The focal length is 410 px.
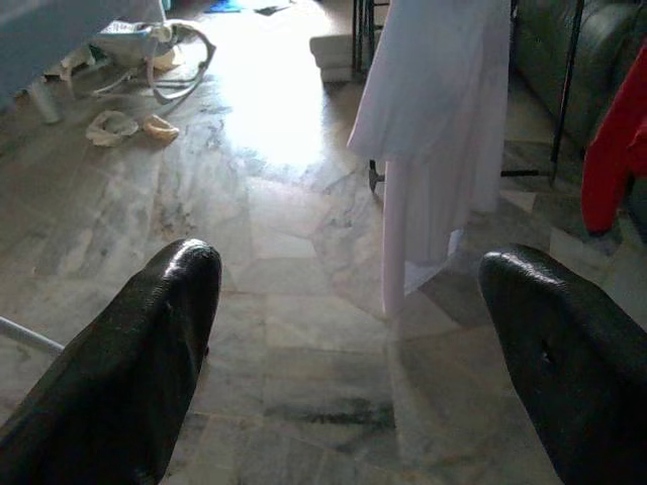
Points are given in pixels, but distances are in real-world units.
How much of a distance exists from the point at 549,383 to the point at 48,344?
0.823 m

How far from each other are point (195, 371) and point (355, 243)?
40.00 inches

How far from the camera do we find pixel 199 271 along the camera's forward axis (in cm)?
8.5

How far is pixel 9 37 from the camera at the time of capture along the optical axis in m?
0.318

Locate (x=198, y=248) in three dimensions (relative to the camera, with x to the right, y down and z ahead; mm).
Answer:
(-28, 1, 91)

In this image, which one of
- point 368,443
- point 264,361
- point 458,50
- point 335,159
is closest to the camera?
point 458,50

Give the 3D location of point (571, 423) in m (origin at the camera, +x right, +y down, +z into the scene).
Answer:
(0.041, 0.030, 0.068)

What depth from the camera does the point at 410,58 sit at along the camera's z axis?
55.1 centimetres

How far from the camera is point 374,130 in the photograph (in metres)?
0.556

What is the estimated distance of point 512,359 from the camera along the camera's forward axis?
0.087 metres

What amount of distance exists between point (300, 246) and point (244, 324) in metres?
0.272

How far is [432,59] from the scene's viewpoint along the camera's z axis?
0.568 metres

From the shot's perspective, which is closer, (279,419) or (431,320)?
(279,419)

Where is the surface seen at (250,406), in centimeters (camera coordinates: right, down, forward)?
(-14.8, 31.8, 80.0)

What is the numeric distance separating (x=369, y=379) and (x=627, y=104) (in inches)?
26.53

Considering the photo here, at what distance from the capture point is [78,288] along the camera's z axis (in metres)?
1.008

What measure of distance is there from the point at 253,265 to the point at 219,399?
0.350 metres

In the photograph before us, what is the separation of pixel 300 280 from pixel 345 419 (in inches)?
13.86

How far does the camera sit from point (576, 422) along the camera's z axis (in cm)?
6.7

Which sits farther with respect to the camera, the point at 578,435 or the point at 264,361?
the point at 264,361

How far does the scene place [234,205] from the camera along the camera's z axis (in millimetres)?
1217

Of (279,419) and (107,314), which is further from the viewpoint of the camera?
(279,419)

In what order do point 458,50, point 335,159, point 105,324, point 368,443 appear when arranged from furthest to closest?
point 335,159
point 368,443
point 458,50
point 105,324
